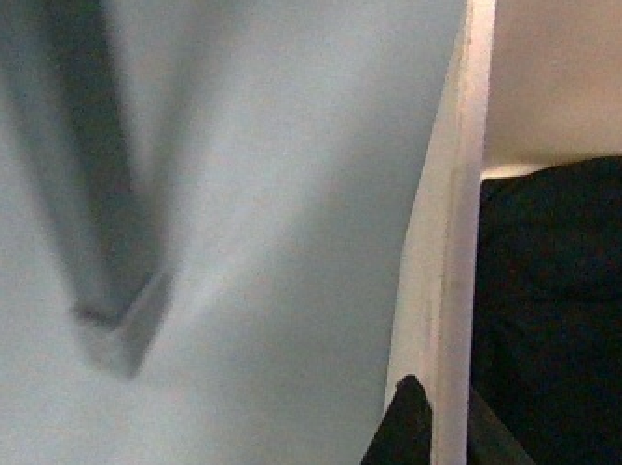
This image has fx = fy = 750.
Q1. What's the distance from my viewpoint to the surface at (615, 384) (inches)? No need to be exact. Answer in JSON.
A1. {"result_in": 10}

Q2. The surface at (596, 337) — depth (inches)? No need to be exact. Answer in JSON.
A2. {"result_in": 10}

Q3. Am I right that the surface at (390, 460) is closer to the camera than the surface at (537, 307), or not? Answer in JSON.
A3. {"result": true}

